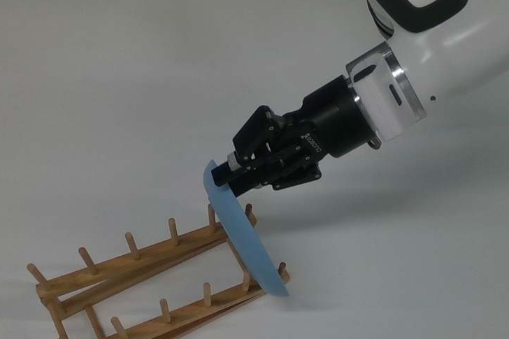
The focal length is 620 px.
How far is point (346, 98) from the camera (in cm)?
62.2
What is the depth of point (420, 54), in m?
0.597
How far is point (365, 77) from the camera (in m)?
0.569
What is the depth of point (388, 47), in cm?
61.2
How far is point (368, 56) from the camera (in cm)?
62.1
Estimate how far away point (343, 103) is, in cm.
62.2
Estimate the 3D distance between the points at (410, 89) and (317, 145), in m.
0.118
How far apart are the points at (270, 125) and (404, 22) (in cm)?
16.1
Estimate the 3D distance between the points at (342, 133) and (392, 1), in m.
0.134
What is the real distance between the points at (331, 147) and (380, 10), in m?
0.148
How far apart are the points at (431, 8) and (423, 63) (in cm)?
4.9
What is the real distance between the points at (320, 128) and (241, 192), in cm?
12.6
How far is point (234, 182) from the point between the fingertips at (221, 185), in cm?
1.8
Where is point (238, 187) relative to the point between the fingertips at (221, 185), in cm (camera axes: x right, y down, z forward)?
1.9, 0.2, 0.6
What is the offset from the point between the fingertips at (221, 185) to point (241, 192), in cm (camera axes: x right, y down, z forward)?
2.2, 0.8, 0.3
